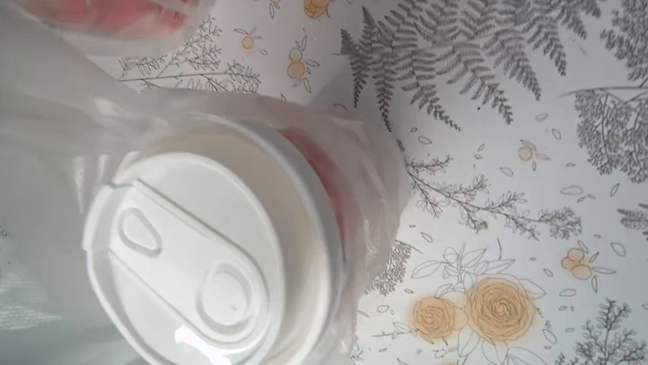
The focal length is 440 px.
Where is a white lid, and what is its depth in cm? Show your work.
Position in the image: (182, 244)
Endpoints: (122, 171), (258, 362)
Size in the image = sqrt((258 - 122)**2 + (362 - 171)**2) = 234 px
True size ~ 6.8 cm
Distance from the camera = focal length * true size / size in the image = 440 * 6.8 / 234 = 12.8 cm
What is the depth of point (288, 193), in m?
0.129
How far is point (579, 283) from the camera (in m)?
0.260
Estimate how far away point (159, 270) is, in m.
0.137
